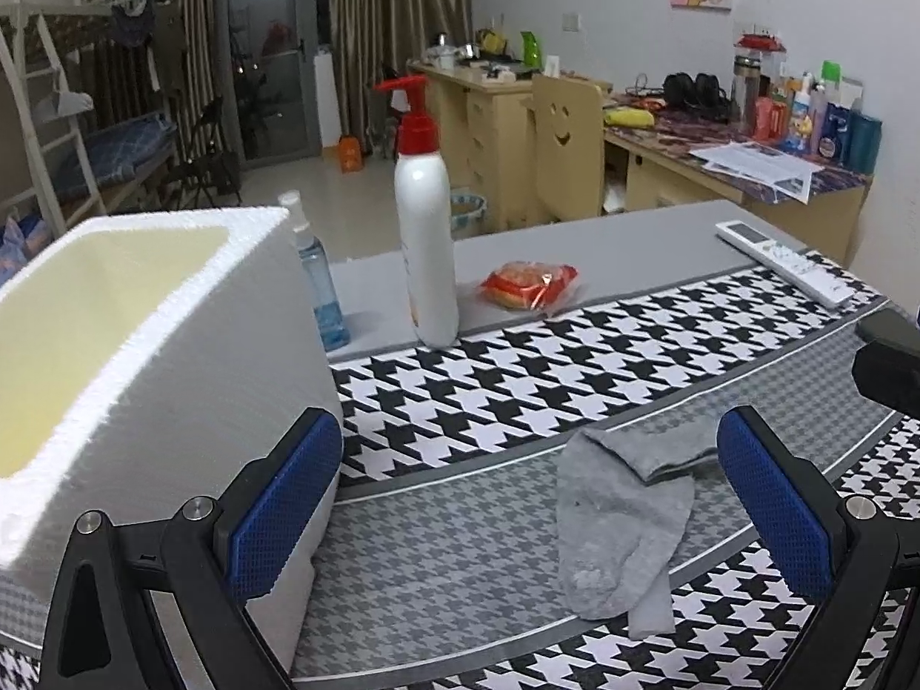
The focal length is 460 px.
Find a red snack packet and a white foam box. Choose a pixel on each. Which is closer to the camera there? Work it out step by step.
Red snack packet: at (518, 284), depth: about 39.4 cm
White foam box: at (152, 355), depth: about 9.4 cm
Comparison: 9.4 < 39.4
Closer to the camera: white foam box
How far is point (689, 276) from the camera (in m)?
0.451
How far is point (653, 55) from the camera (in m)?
1.591
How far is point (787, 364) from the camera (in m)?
0.333
